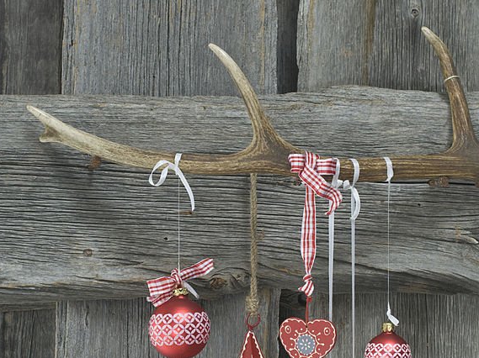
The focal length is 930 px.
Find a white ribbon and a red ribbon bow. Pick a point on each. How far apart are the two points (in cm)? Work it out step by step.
White ribbon: at (389, 192), depth ~ 93.8 cm
Red ribbon bow: at (314, 187), depth ~ 87.3 cm
Gap across the image ~ 8.0 cm
Depth gap = 93.8 - 87.3 = 6.5 cm
Distance = sqrt(gap across the image**2 + depth gap**2) = sqrt(8.0**2 + 6.5**2) = 10.3 cm
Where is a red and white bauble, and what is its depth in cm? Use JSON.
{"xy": [179, 327], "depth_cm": 86.8}
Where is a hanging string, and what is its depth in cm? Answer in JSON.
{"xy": [353, 340], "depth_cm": 96.8}
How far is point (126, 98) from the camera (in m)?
0.977
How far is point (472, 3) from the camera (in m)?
1.025
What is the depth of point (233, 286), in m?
0.974
